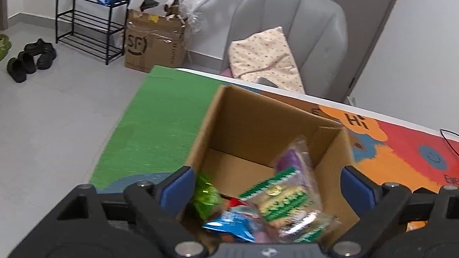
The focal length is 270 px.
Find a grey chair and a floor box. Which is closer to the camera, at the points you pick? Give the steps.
Grey chair: pixel (293, 34), depth ≈ 112.6 cm
Floor box: pixel (155, 45), depth ≈ 164.7 cm
Compare the depths: 112.6 < 164.7
Closer to the camera: grey chair
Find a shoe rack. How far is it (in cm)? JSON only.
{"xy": [86, 20], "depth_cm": 178.8}
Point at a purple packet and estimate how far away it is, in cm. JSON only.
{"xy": [289, 159], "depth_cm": 32.2}
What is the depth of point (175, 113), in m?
0.41
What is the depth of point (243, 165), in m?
0.35
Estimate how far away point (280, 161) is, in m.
0.33
